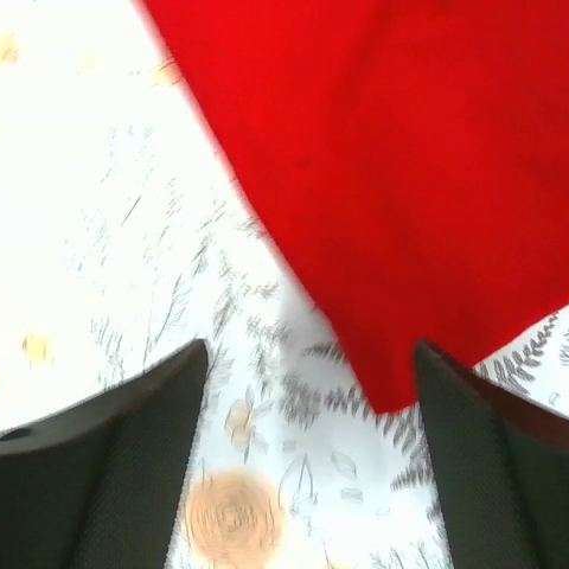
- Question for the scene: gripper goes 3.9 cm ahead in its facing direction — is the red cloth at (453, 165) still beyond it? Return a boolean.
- true
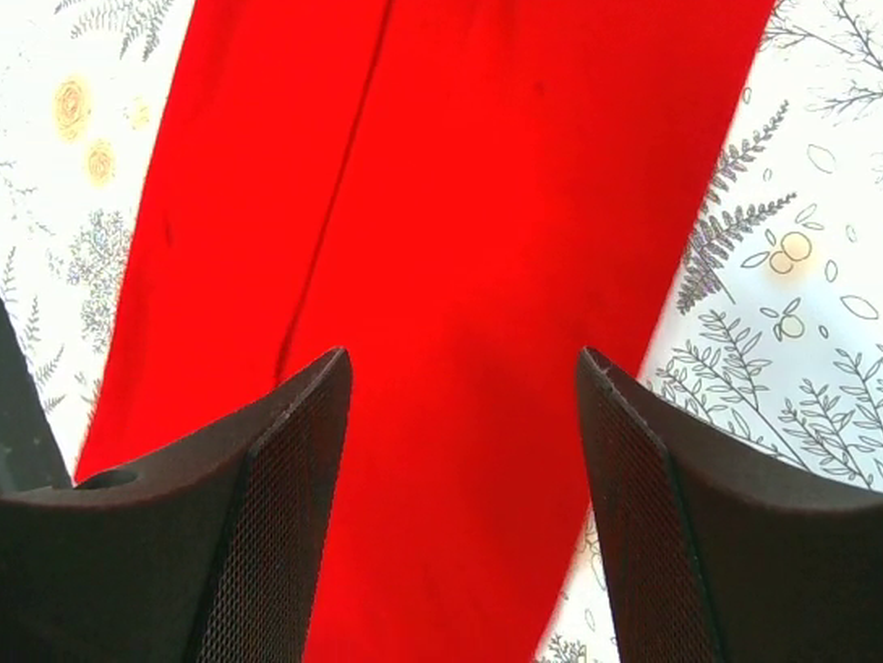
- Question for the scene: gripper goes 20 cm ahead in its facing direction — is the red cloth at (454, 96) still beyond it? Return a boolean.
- false
